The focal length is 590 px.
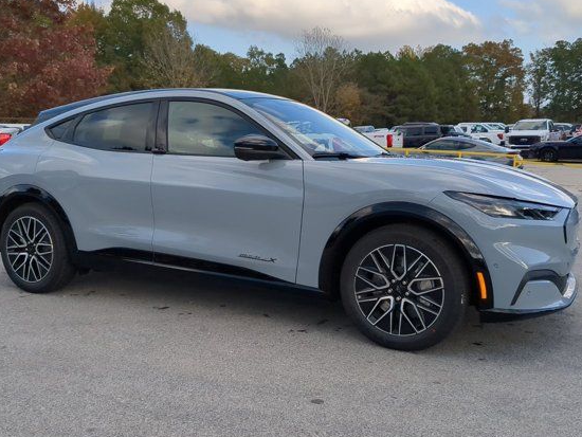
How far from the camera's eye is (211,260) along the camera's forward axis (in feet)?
13.9

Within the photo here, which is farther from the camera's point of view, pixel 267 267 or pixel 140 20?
pixel 140 20

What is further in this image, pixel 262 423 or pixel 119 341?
pixel 119 341

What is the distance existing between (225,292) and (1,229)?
206 centimetres

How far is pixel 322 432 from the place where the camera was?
9.28 ft

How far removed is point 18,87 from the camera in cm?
1929

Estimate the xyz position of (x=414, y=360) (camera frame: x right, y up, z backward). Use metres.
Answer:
(0.76, -0.88, -3.69)

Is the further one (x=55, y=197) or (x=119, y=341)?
(x=55, y=197)

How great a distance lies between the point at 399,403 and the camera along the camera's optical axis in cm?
312

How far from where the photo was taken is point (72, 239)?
4.82 metres

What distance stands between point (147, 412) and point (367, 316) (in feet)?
4.99

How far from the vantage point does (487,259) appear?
3.50 m

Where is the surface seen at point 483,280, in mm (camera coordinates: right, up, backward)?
(1134, -368, -3523)

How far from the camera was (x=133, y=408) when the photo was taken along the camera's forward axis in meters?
3.05

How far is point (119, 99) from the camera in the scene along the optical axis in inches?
189

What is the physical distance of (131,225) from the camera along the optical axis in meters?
4.55

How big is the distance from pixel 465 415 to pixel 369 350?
92cm

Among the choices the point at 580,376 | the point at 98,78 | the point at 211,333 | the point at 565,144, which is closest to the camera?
the point at 580,376

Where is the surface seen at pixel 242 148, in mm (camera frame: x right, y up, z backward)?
(-319, 463, -3928)

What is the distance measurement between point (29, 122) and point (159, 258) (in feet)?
52.2

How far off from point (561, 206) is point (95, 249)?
341 cm

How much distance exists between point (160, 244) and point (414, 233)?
1.90 meters

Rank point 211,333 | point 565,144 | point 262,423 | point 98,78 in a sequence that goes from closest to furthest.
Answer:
point 262,423
point 211,333
point 98,78
point 565,144
